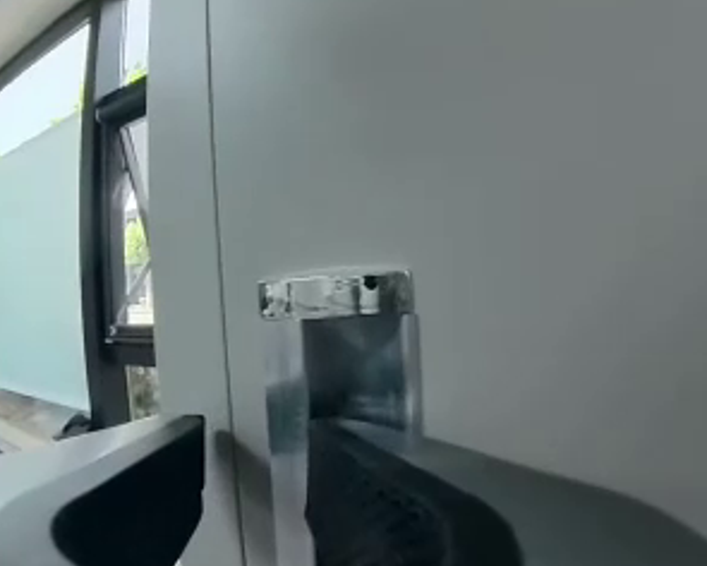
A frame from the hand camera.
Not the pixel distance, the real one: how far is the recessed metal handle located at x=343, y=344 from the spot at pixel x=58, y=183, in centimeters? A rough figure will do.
The distance is about 162 centimeters.
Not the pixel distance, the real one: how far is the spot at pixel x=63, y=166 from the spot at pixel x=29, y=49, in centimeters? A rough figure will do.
The distance is about 88 centimeters.
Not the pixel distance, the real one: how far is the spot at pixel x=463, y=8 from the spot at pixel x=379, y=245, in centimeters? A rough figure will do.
The distance is about 7 centimeters.
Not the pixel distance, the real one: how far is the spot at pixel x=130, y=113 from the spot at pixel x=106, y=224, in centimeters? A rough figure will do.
The distance is about 39 centimeters.
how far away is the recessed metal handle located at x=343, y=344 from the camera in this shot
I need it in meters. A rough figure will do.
The depth is 0.11 meters.
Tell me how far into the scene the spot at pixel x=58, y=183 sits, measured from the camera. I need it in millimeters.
1128 millimeters from the camera.
